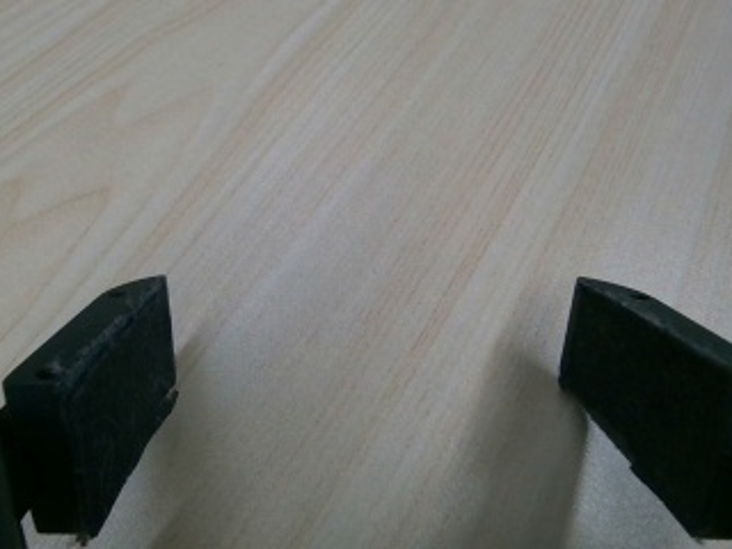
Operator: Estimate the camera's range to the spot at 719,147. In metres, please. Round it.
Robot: Roughly 0.14 metres.
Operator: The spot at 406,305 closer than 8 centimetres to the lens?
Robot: No.
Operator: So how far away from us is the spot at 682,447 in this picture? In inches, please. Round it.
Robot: Roughly 3 inches.
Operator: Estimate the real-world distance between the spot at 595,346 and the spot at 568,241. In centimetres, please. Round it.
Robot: Roughly 5 centimetres.
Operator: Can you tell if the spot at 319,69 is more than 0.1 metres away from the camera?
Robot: Yes.
